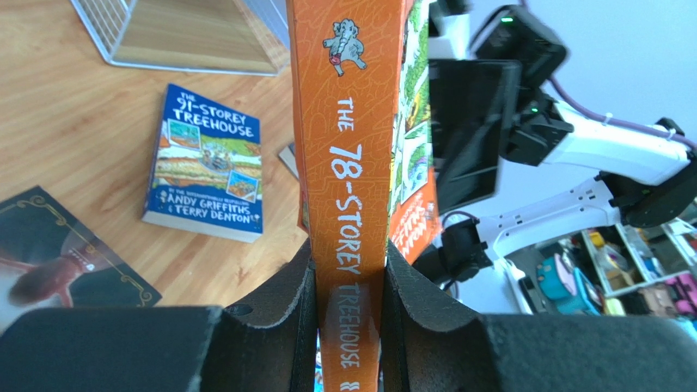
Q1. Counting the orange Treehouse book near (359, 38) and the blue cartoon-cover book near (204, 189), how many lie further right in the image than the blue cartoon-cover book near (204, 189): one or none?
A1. One.

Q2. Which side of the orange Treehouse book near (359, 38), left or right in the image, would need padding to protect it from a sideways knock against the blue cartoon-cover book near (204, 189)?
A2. Left.

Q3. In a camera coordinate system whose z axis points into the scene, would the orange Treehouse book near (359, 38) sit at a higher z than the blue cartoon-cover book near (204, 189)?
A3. No.

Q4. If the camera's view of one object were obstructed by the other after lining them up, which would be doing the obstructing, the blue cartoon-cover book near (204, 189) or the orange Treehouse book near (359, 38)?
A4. The orange Treehouse book.

